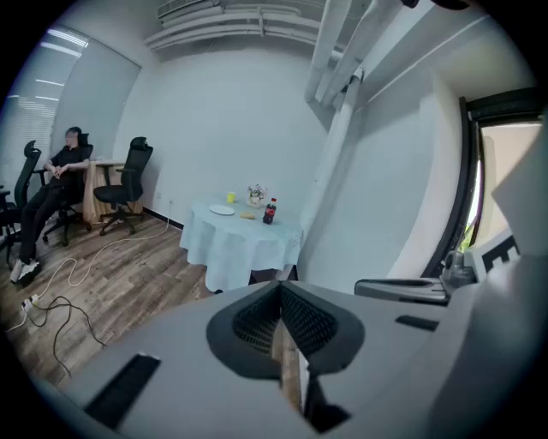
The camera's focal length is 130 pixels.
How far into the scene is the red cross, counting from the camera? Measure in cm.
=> Not in frame
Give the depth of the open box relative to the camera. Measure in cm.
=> Open box not found
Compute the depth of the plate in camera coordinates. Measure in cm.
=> 73.8 cm
